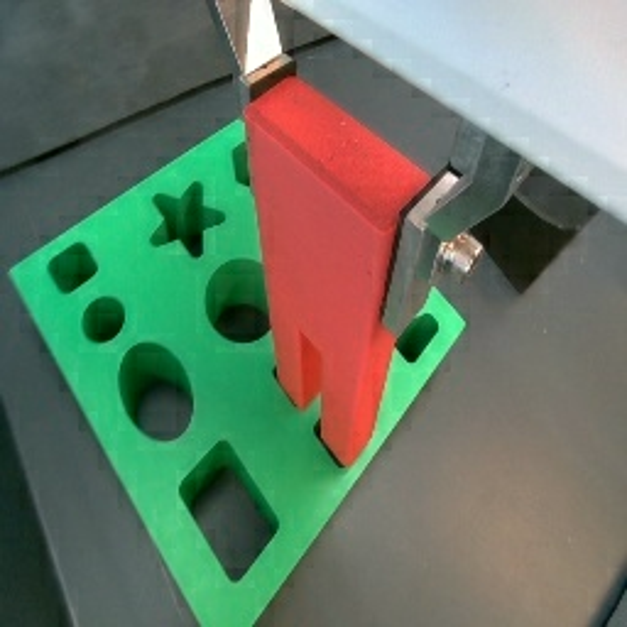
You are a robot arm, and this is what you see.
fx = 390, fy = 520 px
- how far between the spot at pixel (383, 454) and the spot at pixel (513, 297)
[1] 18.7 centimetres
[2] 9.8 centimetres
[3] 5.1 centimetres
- 1
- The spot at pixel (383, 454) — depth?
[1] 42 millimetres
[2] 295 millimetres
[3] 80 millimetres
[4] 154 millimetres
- 2
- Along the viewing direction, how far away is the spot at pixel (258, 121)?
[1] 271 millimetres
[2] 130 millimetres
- 2
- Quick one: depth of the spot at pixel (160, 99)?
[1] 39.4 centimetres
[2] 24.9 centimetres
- 1
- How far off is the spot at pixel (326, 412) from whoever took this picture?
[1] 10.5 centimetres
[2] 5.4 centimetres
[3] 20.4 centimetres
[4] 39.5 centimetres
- 3
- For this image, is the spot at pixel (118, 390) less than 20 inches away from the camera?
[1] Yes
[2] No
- 1
